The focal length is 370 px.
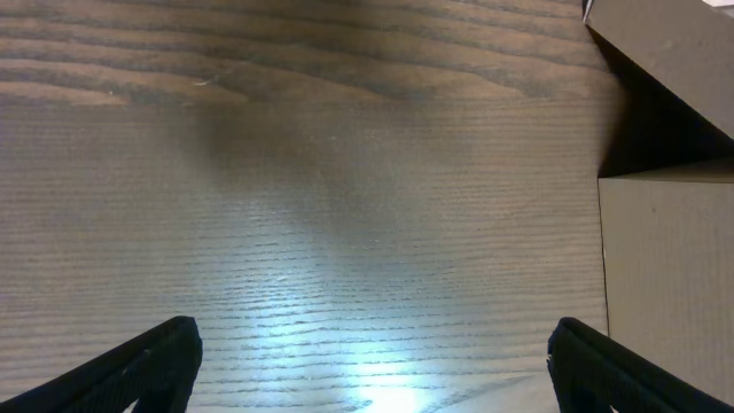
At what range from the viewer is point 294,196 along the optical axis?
0.690ft

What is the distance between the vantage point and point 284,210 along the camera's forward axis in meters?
0.210

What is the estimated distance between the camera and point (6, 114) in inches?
7.23

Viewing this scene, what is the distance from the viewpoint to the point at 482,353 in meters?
0.239

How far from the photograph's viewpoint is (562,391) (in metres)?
0.088

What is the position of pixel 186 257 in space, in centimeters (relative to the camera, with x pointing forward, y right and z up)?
(20.4, -10.1, -2.8)

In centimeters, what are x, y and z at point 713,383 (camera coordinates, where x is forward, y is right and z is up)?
(18.2, 16.9, -8.7)

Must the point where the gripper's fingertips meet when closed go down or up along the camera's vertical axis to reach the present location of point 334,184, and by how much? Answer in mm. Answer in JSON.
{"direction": "up", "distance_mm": 47}

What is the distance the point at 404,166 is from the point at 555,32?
0.125 meters

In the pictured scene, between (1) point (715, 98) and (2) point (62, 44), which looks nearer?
(1) point (715, 98)

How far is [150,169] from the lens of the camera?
0.197 meters

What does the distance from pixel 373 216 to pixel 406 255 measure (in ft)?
0.103

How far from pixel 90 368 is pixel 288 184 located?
0.490ft

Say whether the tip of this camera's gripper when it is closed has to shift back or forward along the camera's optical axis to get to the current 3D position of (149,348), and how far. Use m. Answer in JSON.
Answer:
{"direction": "back", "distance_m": 0.019}

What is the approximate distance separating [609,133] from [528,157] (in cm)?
5.9

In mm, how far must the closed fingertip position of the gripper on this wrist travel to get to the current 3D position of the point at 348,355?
141

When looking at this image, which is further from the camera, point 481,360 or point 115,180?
point 481,360

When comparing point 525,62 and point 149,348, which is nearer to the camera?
point 149,348

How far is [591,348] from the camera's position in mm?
77

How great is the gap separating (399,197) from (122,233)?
0.153 meters

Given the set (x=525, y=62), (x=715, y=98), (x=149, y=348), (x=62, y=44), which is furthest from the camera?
(x=525, y=62)

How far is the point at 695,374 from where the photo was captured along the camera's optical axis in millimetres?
191

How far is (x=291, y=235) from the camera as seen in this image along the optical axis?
0.212 meters

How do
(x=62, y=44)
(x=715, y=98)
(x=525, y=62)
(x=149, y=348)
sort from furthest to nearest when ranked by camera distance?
(x=525, y=62), (x=62, y=44), (x=715, y=98), (x=149, y=348)

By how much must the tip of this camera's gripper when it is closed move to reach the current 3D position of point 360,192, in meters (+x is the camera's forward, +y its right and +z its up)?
(0.121, -0.004, 0.042)

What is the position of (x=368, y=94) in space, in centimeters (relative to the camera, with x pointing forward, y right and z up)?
(21.1, -0.1, 6.4)

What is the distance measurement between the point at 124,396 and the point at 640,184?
9.58 inches
